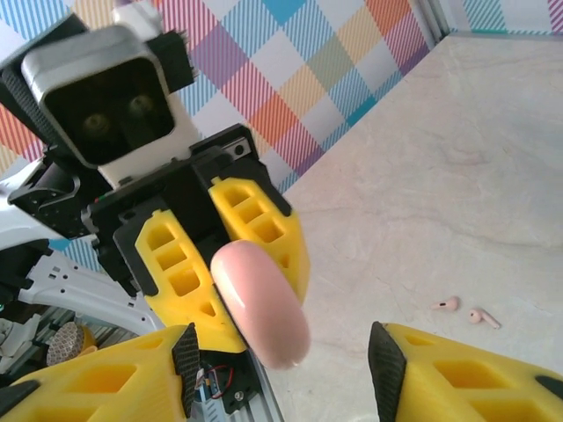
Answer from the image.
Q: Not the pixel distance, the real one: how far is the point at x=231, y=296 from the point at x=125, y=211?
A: 78 mm
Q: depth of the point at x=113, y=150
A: 143 mm
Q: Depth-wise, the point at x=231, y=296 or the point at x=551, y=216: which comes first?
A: the point at x=231, y=296
